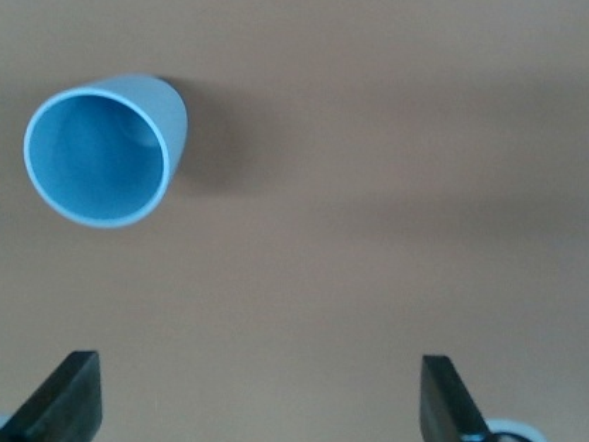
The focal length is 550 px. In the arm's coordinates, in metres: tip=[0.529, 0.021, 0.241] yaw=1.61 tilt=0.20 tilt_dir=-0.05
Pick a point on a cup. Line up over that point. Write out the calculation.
Cup: pixel (105, 141)
Where the gripper would land: (289, 146)
Offset right in the image ≈ -0.126 m
Offset up in the image ≈ 0.011 m
Image right, in the arm's axes = (cos(yaw), sin(yaw)) = (cos(1.61), sin(1.61)) = (-0.039, 0.999)
Image up, in the arm's axes = (-sin(yaw), cos(yaw)) = (-0.999, -0.039)
Move = offset right × image right + offset up × image up = -0.126 × (-0.039, 0.999) + 0.011 × (-0.999, -0.039) = (-0.006, -0.126) m
Target = tip + move = (0.529, 0.021) + (-0.006, -0.126) = (0.523, -0.105) m
Length of the move = √((-0.006)² + (-0.126)²) = 0.126 m
Lined up before the move (within 0.02 m)? 0.126 ≥ 0.02, so no
